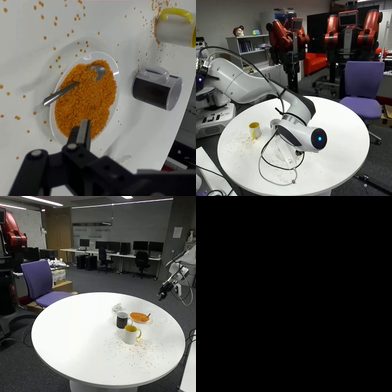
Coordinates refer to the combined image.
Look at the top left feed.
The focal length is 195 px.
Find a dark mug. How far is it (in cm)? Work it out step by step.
Pixel: (153, 88)
Edges: (134, 77), (180, 95)
Size in the image = sqrt((180 - 134)^2 + (95 - 77)^2) = 49 px
Physical size ≈ 12.7 cm
Distance = focal length * physical size / size in the image = 195 * 12.7 / 49 = 50.5 cm
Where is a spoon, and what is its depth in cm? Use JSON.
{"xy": [63, 93], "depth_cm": 30.0}
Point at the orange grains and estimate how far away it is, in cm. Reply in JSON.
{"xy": [84, 105], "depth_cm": 36.1}
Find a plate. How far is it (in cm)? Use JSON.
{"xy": [87, 57], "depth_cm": 32.7}
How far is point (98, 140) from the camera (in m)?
0.46
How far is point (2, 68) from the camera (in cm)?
23.6
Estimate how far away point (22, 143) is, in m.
0.29
